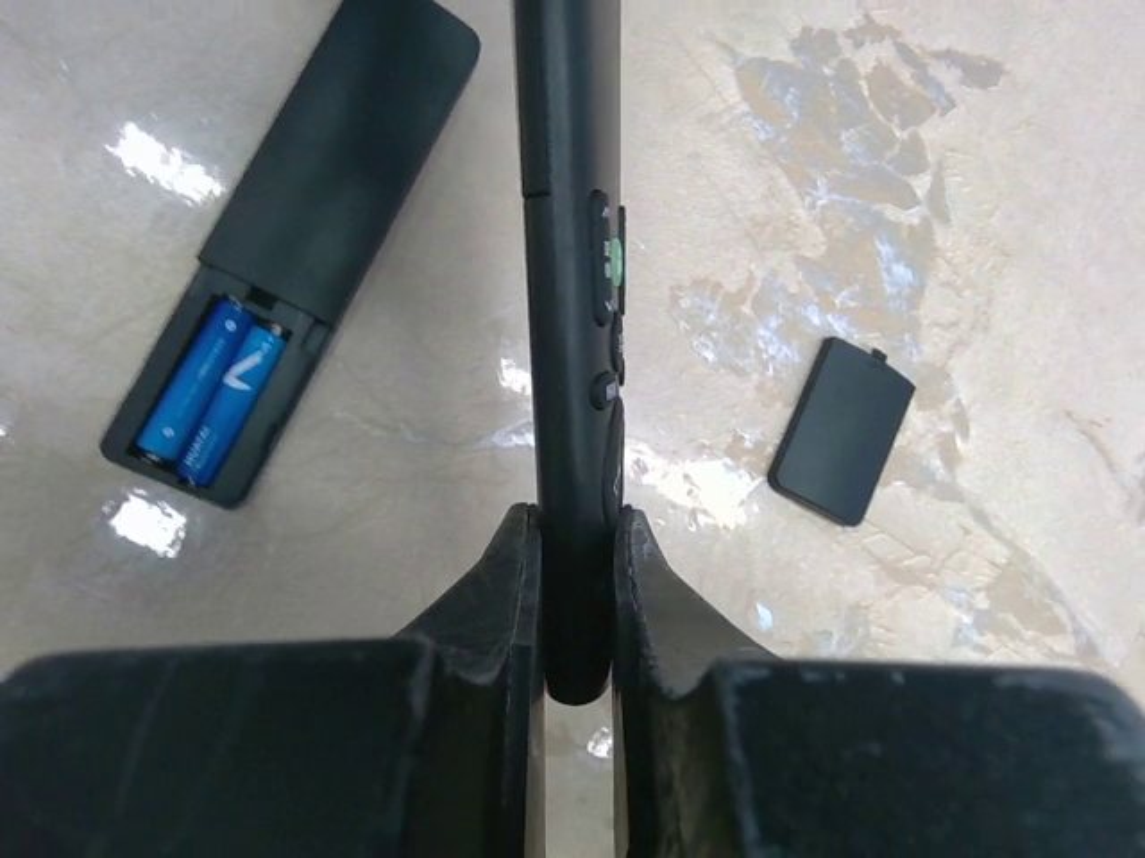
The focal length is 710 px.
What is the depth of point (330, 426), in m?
0.196
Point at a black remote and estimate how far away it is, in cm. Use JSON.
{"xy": [569, 215], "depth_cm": 10.9}
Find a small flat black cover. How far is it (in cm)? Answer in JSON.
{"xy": [843, 429], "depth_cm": 23.7}
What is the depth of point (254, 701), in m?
0.033
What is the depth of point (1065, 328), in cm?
27.4
